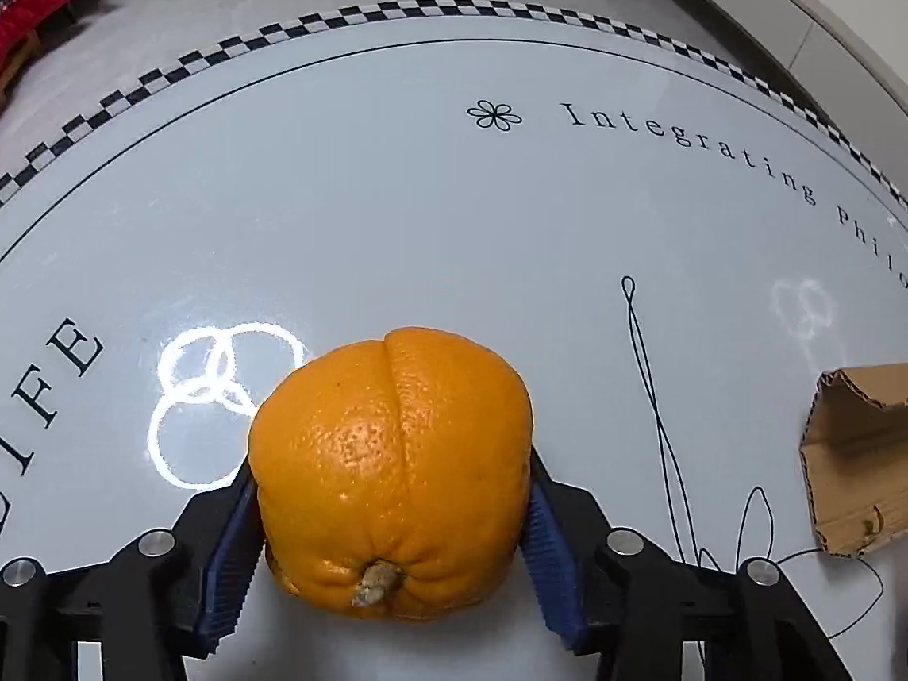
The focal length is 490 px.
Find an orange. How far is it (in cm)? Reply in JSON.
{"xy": [392, 451], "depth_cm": 8.5}
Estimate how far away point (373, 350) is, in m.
0.100
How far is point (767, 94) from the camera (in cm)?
25.5
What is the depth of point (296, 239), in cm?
16.9
